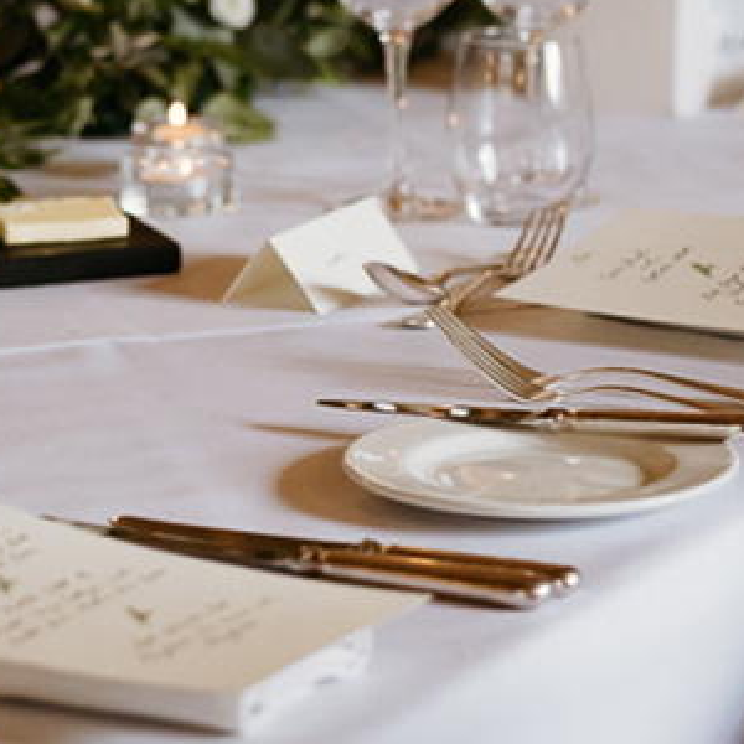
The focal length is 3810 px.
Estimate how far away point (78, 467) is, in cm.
157.5
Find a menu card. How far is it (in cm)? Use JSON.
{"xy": [78, 613], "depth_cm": 135.9}
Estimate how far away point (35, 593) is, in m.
1.376
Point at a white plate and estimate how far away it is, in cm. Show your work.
Pixel: (534, 469)
Opposite edges: (345, 465), (732, 474)
Size in pixels = sqrt((732 - 345)^2 + (474 - 465)^2) = 387 px
Real size: about 15.6 cm
Depth = focal length * real size / size in pixels = 3810 * 15.6 / 387 = 153.6 cm
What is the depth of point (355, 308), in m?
1.829
